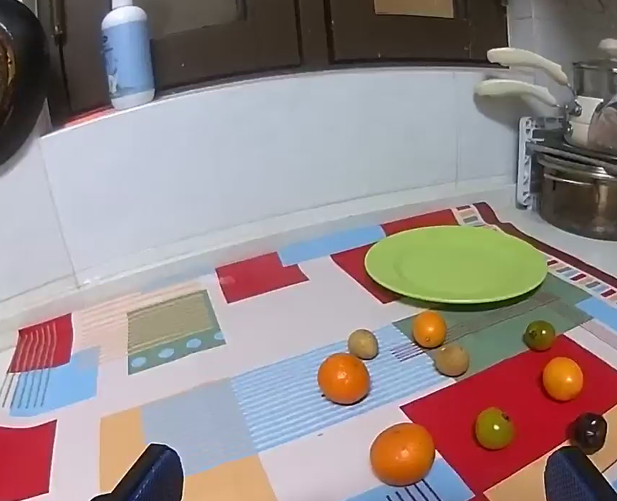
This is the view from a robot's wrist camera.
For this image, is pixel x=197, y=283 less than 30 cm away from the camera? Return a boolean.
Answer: False
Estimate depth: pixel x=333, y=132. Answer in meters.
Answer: 0.597 m.
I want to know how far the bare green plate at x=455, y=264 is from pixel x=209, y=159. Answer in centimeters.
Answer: 33.9 cm.
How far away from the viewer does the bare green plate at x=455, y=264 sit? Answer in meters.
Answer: 0.525 m.
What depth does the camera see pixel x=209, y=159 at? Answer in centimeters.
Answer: 55.4 cm.
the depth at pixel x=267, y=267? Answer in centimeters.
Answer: 57.8 cm.
